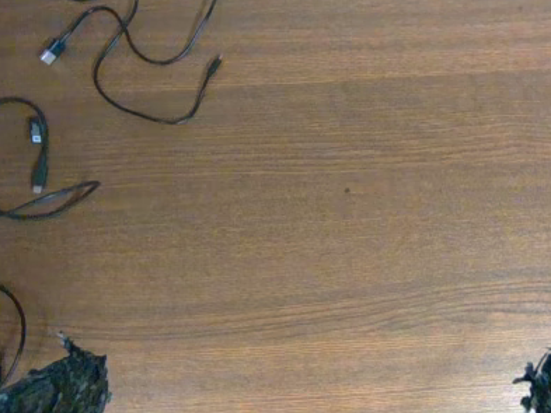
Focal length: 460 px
Operator: Is the distance from the camera to point 66,94 smaller than the distance from the camera to point 483,283? Write 1 for yes and 0 for no.
Robot: 0
Operator: does the camera sit more than 21 centimeters from point 487,279
Write 1 for yes and 0 for no.
Robot: 1
Operator: distance from camera to point 397,370, in centimeters? Answer in a sentence.
Robot: I'd estimate 44.6 centimeters.
Operator: How much distance separates the camera from point 511,258, in centimeters? Answer in a sentence.
Robot: Point 511,258 sits about 45.4 centimeters away.
Operator: What's the camera depth reading for point 450,158, in centimeters? Tell me briefly.
Robot: Looks like 48.2 centimeters.
Operator: Estimate how far from the lens point 365,203 is. (in centimeters) Tell me briefly.
Robot: Roughly 48.3 centimeters.
